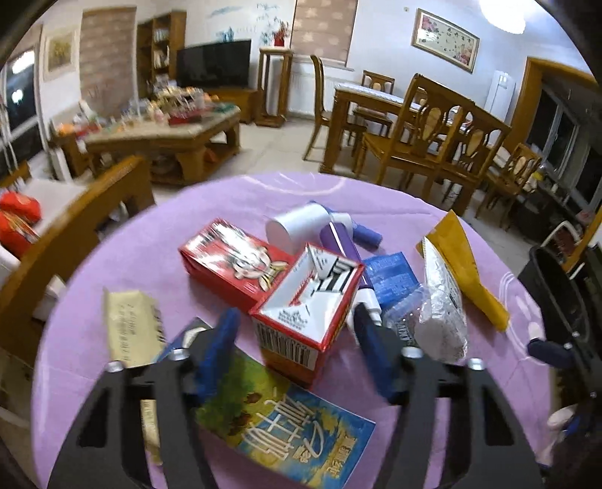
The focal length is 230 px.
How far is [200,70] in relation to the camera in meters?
2.335

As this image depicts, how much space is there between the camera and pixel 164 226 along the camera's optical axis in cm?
21.9

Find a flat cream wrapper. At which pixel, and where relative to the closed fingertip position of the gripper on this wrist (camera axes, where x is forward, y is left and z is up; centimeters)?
(130,327), offset (1.1, 13.0, -2.4)

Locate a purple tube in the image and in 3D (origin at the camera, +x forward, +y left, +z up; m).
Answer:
[339,240], at (0.195, -0.037, 0.009)

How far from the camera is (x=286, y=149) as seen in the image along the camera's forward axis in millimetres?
2212

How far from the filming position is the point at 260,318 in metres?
0.098

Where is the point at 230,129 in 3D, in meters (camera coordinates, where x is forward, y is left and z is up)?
(1.829, 0.592, 1.103)

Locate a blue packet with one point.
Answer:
[391,275]

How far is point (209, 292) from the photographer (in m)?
0.177

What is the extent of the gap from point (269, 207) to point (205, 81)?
11.354 ft

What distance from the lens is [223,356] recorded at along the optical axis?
0.289ft

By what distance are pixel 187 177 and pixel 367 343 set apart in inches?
66.43

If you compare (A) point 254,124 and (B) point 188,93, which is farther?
(A) point 254,124

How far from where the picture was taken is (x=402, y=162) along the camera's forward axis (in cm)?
126.6

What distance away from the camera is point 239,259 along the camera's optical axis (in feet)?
0.540

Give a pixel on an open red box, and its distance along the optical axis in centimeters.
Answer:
(304, 319), 9.9 centimeters

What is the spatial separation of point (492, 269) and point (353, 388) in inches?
10.40

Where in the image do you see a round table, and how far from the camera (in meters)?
(113, 263), 0.174 meters

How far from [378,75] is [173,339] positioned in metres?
3.387

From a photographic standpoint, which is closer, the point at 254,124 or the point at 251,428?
the point at 251,428

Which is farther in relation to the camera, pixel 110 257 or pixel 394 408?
pixel 110 257

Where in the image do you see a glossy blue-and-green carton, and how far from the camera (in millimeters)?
(285, 417), 120 millimeters

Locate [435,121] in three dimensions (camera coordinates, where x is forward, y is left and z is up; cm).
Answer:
(103.3, -82.1, 77.1)
